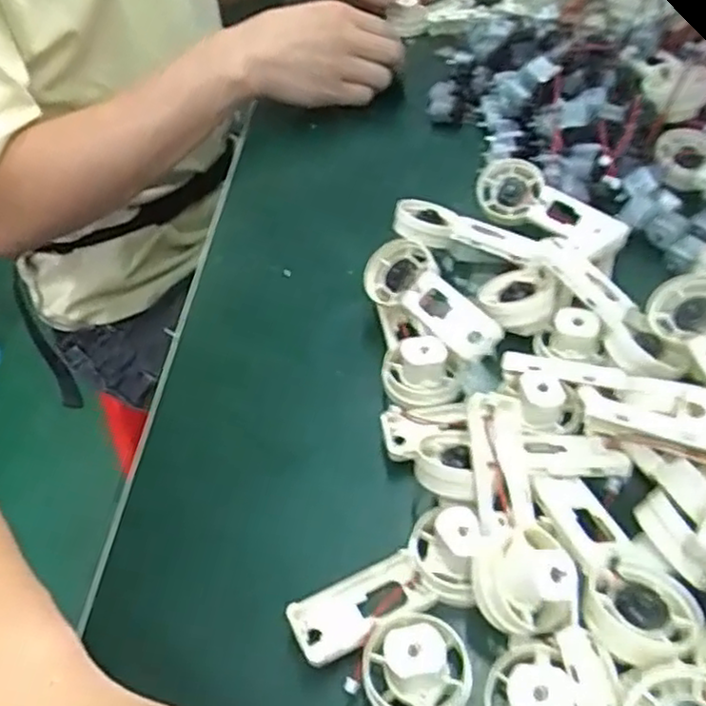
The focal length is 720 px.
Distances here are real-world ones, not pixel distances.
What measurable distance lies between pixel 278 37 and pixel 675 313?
1.097ft

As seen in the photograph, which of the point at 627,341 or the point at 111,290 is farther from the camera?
the point at 111,290

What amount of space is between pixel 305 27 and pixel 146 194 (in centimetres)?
21.6

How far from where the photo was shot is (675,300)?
1.140ft

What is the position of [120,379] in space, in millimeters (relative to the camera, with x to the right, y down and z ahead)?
(-230, 26, 709)

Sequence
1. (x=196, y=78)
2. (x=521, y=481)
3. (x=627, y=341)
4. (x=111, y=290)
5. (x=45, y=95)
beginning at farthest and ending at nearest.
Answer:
1. (x=111, y=290)
2. (x=45, y=95)
3. (x=196, y=78)
4. (x=627, y=341)
5. (x=521, y=481)

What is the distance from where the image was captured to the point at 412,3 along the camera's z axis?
0.62 meters

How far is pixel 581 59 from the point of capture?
457mm

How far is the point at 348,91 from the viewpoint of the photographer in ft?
1.78

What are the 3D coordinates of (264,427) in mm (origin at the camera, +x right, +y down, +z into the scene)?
(-46, 39, 372)

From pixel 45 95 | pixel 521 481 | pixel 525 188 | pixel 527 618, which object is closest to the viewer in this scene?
pixel 527 618

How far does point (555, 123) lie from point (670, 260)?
0.381 feet

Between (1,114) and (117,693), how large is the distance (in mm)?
416

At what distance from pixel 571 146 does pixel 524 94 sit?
4.9cm

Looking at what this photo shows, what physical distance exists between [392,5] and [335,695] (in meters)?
0.55

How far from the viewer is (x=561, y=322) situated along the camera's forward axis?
0.36 meters

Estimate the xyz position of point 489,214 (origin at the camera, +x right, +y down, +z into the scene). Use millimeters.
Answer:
(82, -83, 430)

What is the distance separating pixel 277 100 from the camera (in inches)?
21.37

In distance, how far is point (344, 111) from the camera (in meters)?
0.55

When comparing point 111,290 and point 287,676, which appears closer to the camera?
point 287,676

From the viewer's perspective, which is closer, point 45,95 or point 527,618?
point 527,618

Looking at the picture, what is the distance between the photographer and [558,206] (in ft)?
1.41

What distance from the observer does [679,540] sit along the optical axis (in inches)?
10.52
